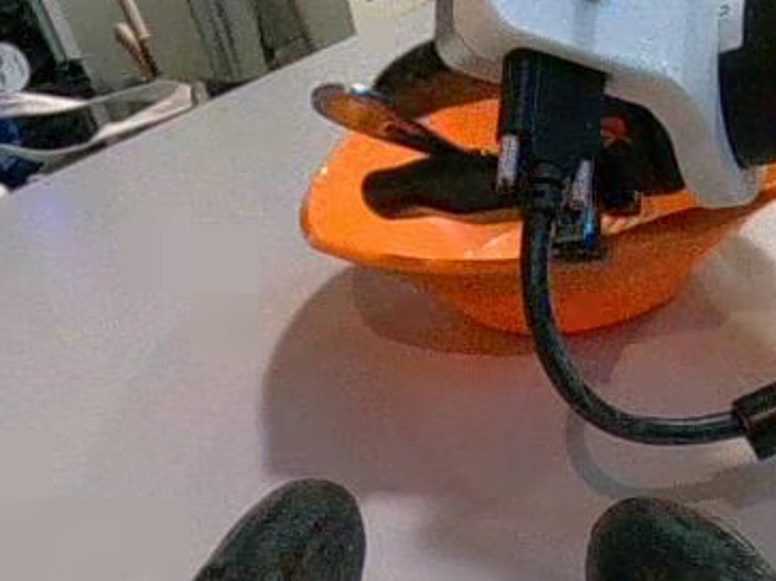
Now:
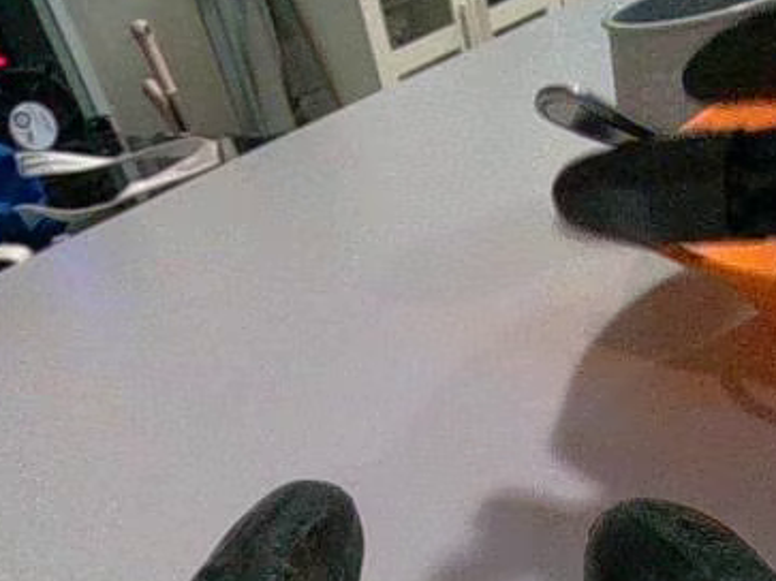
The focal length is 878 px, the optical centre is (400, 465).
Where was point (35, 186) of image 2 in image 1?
[8, 127]
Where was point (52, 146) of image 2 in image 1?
[25, 87]
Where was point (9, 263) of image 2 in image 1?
out of view
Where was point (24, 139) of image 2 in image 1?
out of view
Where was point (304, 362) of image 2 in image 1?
[270, 289]
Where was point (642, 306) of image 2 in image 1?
hidden
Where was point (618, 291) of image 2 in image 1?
hidden
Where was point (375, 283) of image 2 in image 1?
hidden
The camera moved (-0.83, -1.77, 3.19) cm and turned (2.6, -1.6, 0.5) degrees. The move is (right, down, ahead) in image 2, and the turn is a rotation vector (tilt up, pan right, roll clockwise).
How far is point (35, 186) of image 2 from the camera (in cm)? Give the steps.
Same point in image 1: (8, 127)
Lens distortion: small
Corrected for the turn = (8, 127) rotated by (-2.6, 1.6, -0.5) degrees = (40, 179)
Disparity in y = 179 - 186 = -7 px, too small to triangulate
Depth: about 82.8 cm
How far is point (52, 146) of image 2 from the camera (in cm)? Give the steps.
Same point in image 1: (25, 87)
Lens distortion: small
Corrected for the turn = (25, 87) rotated by (-2.6, 1.6, -0.5) degrees = (57, 140)
Disparity in y = 140 - 146 = -6 px, too small to triangulate
Depth: about 93.7 cm
